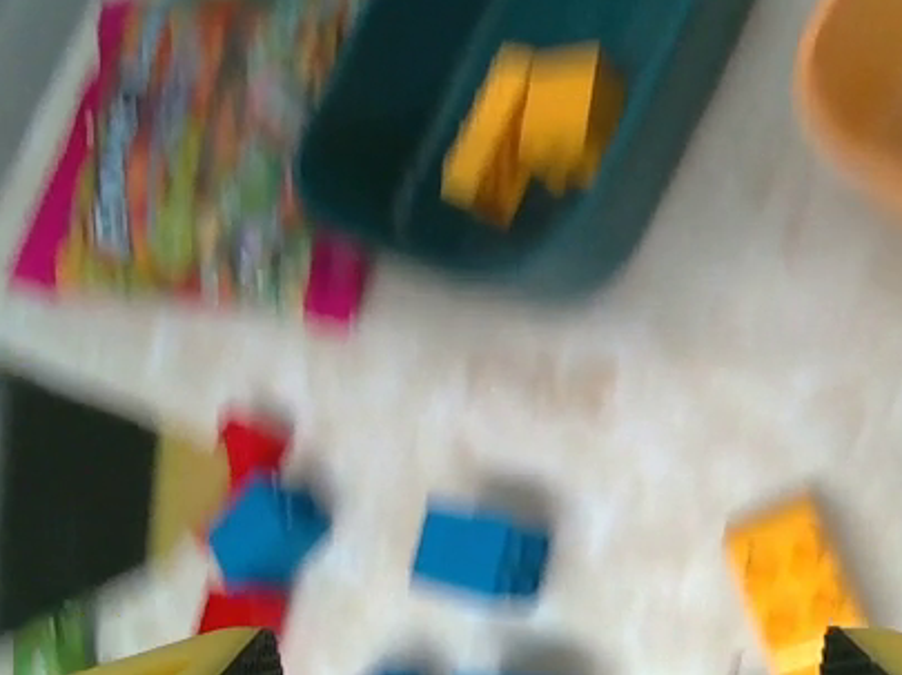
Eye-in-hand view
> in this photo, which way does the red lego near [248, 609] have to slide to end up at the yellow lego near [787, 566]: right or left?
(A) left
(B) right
B
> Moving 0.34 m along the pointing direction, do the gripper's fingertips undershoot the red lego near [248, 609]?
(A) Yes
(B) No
B
